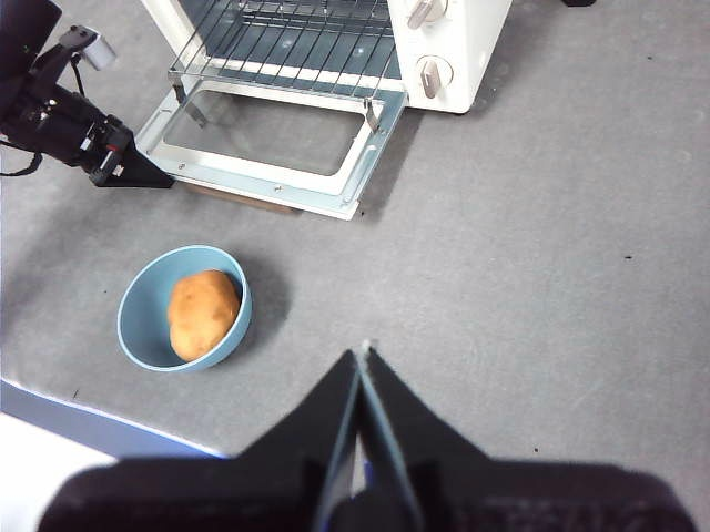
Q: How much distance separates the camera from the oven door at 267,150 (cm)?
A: ~58.9 cm
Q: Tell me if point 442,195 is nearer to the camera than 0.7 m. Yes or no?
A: yes
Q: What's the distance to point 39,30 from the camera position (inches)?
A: ~15.3 in
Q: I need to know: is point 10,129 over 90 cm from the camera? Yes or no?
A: no
